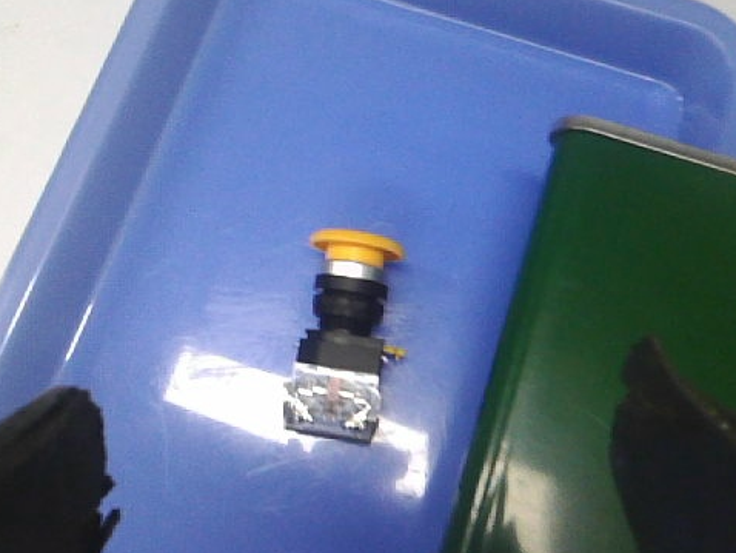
How far is the point at column 515, row 225 from where the picture was taken? Roughly is fine. Tell me briefly.
About 32cm.
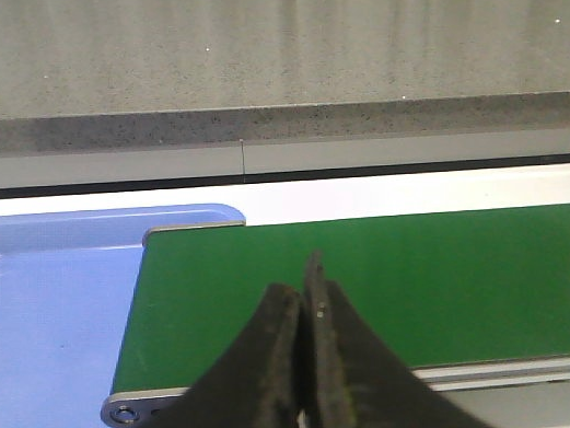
How far is the point at column 452, row 155 from where the picture was taken? Roughly is fine. Tell me briefly.
About 62cm.
